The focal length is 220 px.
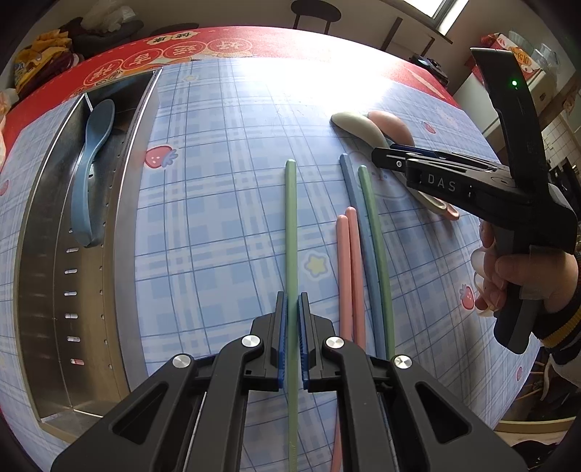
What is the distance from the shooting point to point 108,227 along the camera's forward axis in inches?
3.23

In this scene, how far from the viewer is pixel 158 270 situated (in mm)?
118

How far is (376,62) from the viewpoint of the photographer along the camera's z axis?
1.076ft

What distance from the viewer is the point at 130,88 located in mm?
134

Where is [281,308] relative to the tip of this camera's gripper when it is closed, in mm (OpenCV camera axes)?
(-3, -2, -25)

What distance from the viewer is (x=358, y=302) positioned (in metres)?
0.134

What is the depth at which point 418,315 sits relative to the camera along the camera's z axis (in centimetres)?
14.5

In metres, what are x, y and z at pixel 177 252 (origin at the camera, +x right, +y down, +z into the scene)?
(-0.068, 0.007, 0.125)

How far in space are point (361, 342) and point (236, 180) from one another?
0.136 m

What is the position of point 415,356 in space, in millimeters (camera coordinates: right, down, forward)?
(96, 87, 132)

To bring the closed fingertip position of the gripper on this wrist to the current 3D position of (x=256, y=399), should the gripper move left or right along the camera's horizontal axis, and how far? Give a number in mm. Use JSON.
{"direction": "left", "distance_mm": 18}

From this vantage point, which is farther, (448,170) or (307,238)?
(307,238)

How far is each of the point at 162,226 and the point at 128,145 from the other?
57 millimetres

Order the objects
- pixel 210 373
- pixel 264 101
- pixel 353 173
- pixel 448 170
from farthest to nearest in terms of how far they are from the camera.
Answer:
pixel 264 101, pixel 353 173, pixel 448 170, pixel 210 373

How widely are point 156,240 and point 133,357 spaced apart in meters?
0.073

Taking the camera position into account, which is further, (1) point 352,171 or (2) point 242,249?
(1) point 352,171

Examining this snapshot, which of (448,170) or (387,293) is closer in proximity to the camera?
(448,170)

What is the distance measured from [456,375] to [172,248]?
0.832 ft

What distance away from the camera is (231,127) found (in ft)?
0.557

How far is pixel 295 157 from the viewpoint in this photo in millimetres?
171

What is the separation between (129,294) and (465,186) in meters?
0.192

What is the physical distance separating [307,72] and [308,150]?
0.159m

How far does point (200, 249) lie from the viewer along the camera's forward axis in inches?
5.08

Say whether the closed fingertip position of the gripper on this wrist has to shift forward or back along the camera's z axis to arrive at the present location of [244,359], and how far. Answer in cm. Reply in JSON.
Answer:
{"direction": "back", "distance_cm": 5.9}

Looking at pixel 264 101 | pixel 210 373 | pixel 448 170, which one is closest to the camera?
pixel 210 373

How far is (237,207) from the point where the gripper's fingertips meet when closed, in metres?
0.068

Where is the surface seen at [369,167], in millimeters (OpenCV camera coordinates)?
(73, -67, 186)
